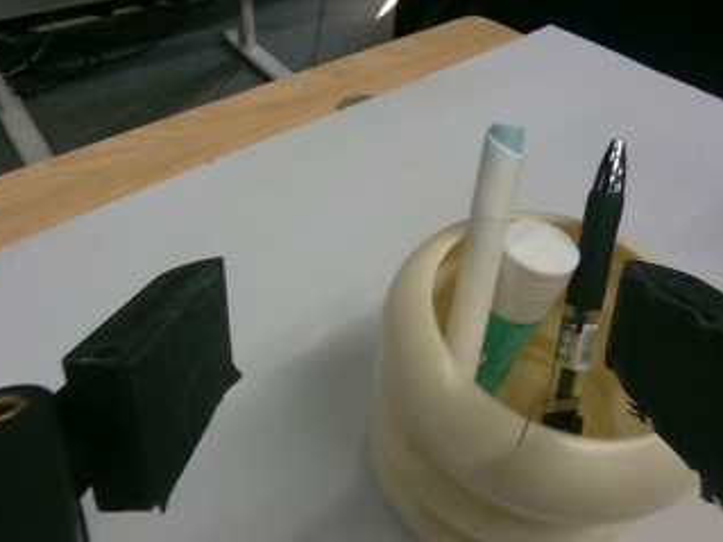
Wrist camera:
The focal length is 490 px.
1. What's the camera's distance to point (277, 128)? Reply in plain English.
That's 401 mm.
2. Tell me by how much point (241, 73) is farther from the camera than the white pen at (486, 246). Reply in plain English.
Depth difference is 1524 mm.
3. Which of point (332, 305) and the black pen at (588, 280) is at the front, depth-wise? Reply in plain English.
Closer: the black pen at (588, 280)
